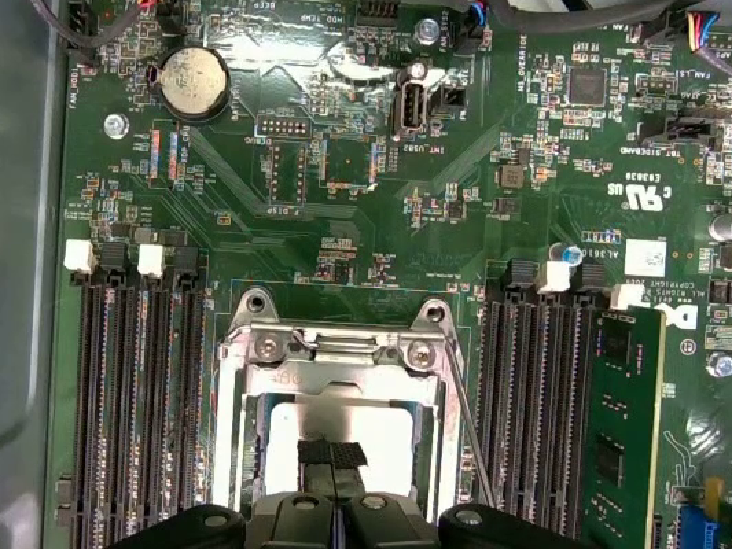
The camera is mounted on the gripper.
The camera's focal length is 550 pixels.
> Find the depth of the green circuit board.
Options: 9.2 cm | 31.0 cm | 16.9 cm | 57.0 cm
16.9 cm
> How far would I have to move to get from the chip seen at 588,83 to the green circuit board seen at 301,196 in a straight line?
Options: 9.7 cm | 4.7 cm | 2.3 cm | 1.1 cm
9.7 cm
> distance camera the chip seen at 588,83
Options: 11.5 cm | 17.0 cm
17.0 cm
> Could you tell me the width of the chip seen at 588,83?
1.1 cm
